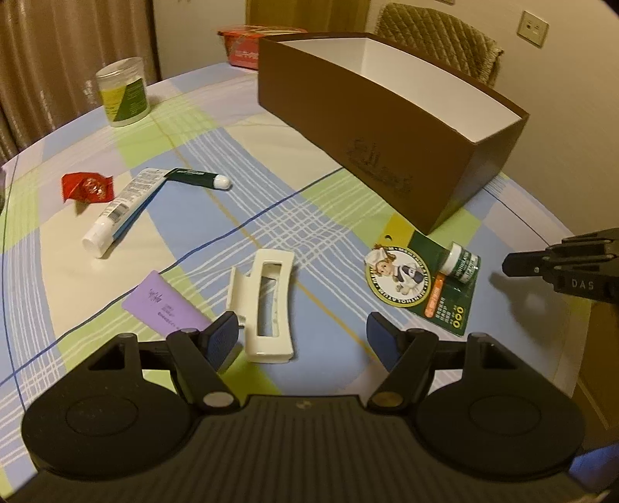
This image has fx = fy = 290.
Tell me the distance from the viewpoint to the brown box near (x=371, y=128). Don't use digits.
Twenty-seven centimetres
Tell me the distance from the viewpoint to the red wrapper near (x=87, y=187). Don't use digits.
Twenty-six centimetres
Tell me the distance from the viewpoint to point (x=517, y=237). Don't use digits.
Thirty centimetres
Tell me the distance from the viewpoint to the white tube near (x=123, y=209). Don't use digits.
Twenty-five centimetres
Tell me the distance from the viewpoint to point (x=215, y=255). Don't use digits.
Twenty-five centimetres
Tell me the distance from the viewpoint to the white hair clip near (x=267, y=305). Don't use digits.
Twenty-two centimetres
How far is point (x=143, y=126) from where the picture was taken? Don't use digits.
Thirty-seven centimetres
